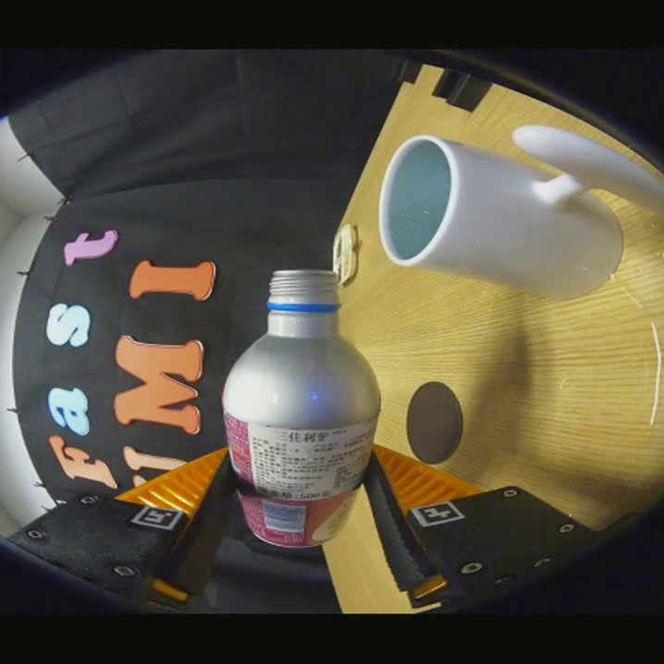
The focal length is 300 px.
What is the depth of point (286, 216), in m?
0.905
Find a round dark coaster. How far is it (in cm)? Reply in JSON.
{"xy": [434, 422], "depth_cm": 24.0}
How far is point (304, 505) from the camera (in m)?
0.107
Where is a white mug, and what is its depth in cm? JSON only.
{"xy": [503, 226], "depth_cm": 7.9}
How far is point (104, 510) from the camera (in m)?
0.067
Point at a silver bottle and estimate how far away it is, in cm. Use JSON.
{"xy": [300, 406], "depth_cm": 9.8}
